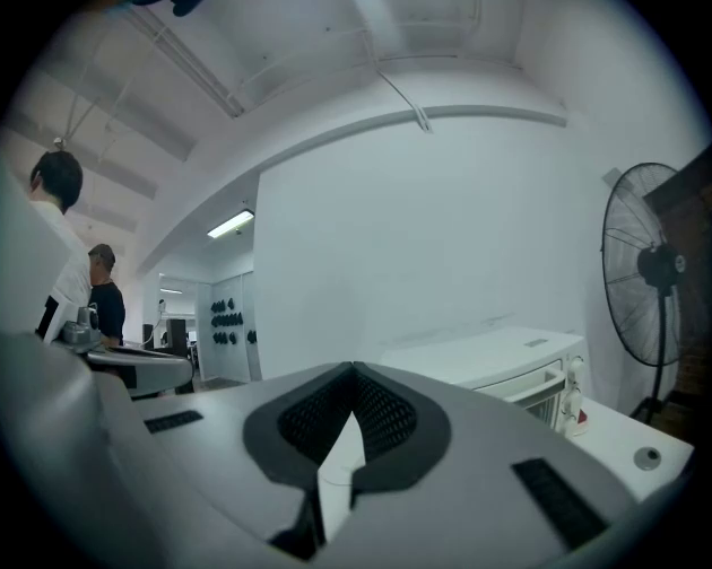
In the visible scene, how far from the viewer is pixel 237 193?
3.307 feet

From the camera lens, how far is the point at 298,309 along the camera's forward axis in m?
0.699

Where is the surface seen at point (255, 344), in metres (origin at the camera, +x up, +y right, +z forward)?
(-1.142, -1.875, 2.846)

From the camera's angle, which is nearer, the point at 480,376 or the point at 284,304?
the point at 480,376

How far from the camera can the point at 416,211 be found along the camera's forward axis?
628mm

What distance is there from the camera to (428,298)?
1.907 feet

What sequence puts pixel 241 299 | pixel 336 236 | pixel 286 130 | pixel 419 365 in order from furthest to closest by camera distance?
pixel 241 299 > pixel 286 130 > pixel 336 236 > pixel 419 365

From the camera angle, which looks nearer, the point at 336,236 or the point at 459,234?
the point at 459,234

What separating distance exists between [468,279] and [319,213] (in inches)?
26.58

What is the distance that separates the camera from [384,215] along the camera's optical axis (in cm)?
65.8

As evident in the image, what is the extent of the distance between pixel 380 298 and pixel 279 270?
47.5cm

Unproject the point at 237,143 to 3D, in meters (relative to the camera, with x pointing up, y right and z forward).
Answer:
(1.149, -0.966, 0.981)

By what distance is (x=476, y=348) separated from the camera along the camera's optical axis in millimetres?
334

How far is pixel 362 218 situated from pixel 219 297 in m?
4.088

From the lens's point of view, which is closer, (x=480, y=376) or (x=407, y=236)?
(x=480, y=376)

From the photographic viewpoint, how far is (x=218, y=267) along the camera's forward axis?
3323 mm

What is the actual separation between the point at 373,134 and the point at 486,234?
0.749 metres

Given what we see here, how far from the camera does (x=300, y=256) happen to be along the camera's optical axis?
730 mm

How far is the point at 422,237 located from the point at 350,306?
378mm

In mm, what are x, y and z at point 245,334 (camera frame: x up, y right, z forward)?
(-992, -2155, 2938)

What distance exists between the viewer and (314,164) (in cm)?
78.8

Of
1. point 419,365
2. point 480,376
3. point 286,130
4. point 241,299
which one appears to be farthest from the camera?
point 241,299

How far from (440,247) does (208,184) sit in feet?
5.563
